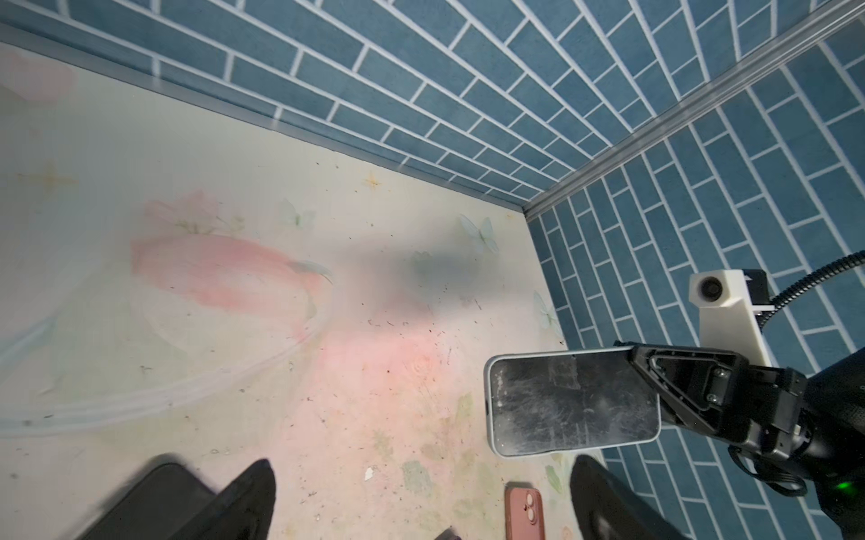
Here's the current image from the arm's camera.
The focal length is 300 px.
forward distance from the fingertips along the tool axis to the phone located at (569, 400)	11cm
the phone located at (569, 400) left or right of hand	Right
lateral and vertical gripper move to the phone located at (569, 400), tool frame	12cm to the right; 8cm down
